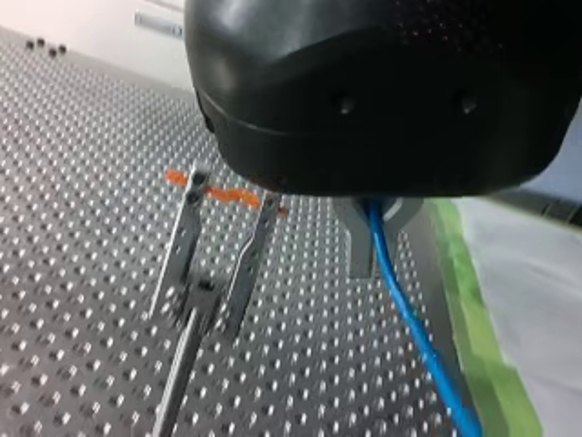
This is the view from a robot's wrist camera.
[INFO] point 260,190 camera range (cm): 58
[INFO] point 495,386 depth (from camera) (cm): 40
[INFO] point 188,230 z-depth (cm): 19
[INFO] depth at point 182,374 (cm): 21
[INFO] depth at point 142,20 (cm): 116
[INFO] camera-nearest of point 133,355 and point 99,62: point 133,355
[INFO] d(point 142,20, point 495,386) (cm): 103
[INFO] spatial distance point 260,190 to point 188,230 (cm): 39
